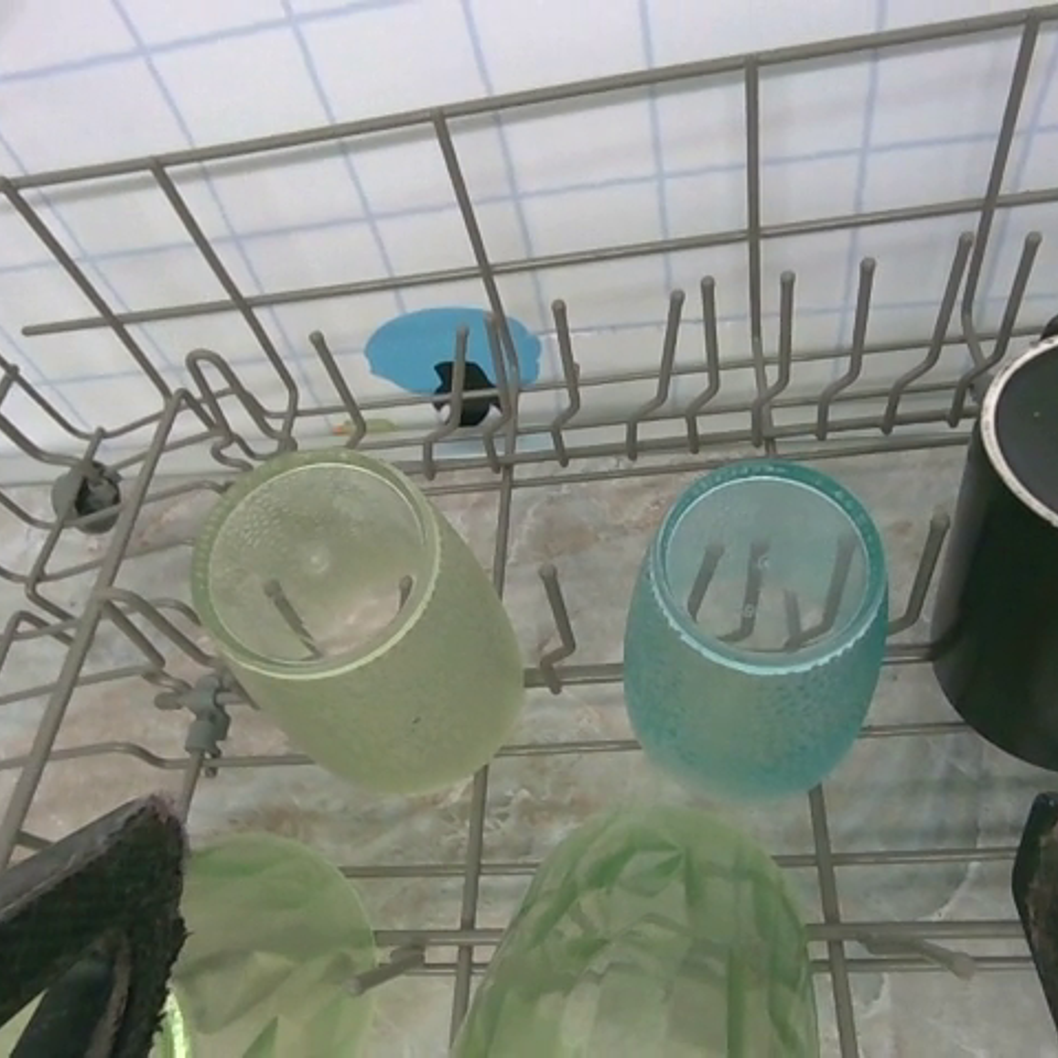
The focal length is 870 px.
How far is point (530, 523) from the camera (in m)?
0.393
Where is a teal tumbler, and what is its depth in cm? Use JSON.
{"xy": [759, 607], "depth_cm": 19.4}
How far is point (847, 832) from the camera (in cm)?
29.2
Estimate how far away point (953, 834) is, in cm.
28.5
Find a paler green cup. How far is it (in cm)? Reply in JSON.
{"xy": [655, 935], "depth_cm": 18.8}
